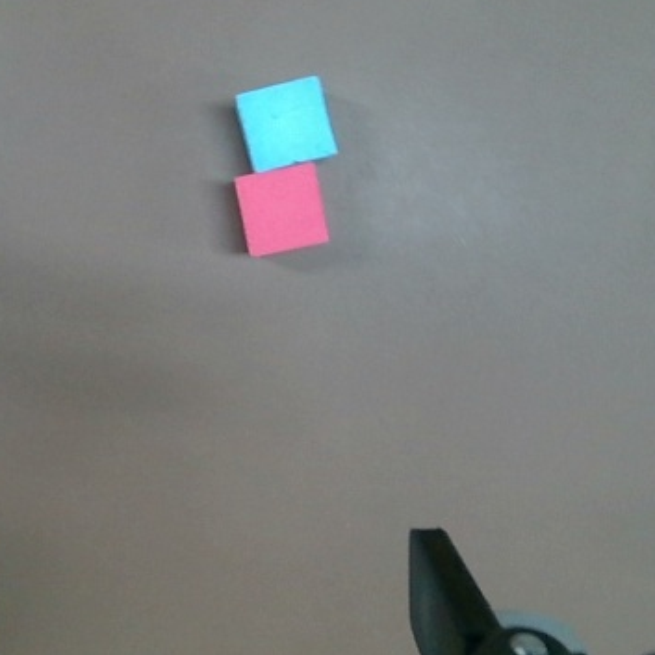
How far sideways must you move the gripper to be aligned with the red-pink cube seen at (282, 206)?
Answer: right by 4.0 centimetres
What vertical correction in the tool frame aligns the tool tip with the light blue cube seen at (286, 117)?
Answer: up by 13.5 centimetres
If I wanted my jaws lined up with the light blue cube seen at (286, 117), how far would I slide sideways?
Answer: right by 4.3 centimetres
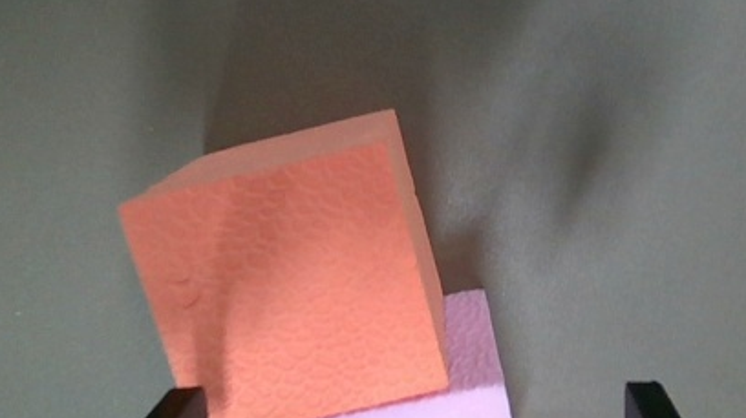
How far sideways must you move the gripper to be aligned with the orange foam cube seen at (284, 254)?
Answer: left by 2.9 centimetres
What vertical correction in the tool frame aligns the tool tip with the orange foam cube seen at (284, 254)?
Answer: up by 3.5 centimetres
